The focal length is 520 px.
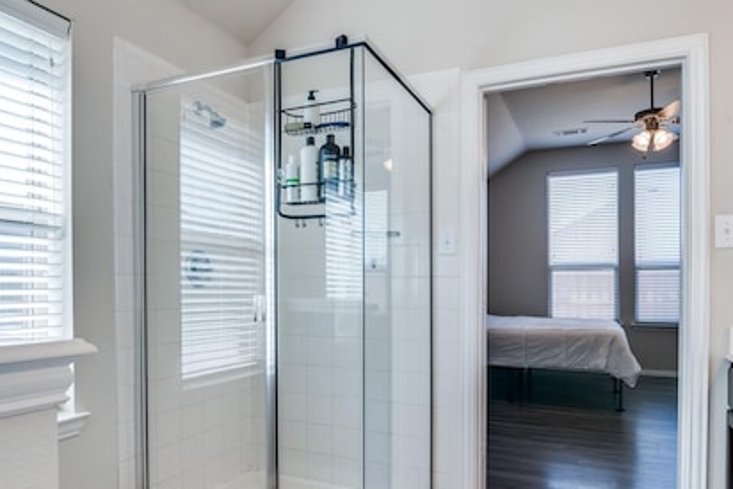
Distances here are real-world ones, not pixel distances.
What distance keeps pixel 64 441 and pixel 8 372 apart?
146cm

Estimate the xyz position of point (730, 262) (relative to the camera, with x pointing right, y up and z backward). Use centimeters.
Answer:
(139, -8, -206)

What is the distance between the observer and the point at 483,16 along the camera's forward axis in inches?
97.7

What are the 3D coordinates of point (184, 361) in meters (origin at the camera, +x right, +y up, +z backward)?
(-0.86, -0.56, -2.38)

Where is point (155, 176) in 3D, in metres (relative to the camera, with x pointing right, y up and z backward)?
(-0.93, 0.29, -2.30)

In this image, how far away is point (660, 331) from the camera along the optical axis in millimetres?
6141

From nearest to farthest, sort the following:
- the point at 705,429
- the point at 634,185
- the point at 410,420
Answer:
the point at 705,429, the point at 410,420, the point at 634,185

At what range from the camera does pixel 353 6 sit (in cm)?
272

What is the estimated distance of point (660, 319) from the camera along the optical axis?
6173mm

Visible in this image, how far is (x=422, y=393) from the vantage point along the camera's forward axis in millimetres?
2429

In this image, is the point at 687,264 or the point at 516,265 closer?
the point at 687,264

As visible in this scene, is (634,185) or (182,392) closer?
(182,392)

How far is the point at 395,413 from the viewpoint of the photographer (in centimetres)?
241

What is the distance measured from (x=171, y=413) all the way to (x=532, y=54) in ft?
7.44

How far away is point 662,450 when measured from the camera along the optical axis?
346 cm

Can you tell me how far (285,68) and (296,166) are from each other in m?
0.43

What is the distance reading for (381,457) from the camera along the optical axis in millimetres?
2279

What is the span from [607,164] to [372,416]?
17.8 feet

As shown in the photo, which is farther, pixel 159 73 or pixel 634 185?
pixel 634 185

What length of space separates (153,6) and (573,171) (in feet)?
18.3

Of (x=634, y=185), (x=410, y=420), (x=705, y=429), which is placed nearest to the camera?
(x=705, y=429)

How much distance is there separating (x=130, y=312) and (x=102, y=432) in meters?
0.49

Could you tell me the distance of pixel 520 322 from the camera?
530cm
